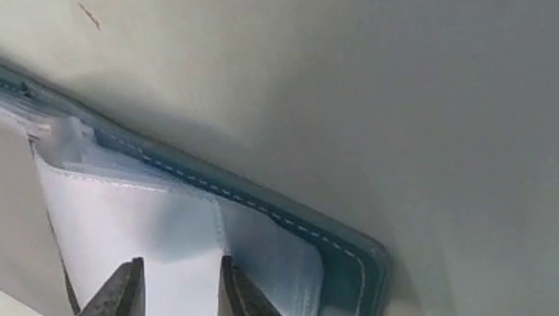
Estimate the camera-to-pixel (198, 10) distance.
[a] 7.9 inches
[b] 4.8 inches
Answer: b
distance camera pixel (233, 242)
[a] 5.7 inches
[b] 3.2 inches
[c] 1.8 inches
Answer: a
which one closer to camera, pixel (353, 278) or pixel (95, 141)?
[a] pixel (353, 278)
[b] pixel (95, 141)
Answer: a
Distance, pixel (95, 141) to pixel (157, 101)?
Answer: 0.9 inches
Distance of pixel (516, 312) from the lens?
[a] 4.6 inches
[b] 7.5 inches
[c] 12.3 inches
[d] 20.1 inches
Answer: a
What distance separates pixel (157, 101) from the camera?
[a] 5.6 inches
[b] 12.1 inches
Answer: a
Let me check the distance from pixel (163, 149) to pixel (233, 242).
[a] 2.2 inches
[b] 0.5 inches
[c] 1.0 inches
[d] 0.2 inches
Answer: c
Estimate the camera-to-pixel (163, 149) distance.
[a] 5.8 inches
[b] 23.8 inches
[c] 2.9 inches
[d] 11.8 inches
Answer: a
